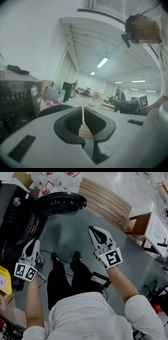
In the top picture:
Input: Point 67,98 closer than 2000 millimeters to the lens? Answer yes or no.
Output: No
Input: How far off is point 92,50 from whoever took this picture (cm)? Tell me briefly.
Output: Point 92,50 appears at a camera distance of 219.9 centimeters.
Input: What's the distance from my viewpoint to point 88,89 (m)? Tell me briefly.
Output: Point 88,89 appears at a camera distance of 5.688 meters.
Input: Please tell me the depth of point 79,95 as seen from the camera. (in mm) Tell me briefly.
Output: The camera sees point 79,95 at a depth of 4953 millimeters.
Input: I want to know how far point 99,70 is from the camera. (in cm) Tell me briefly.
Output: Point 99,70 lies at roughly 465.2 centimeters from the camera.
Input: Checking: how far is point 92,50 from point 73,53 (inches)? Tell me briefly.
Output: From point 92,50 to point 73,53 it is 47.1 inches.
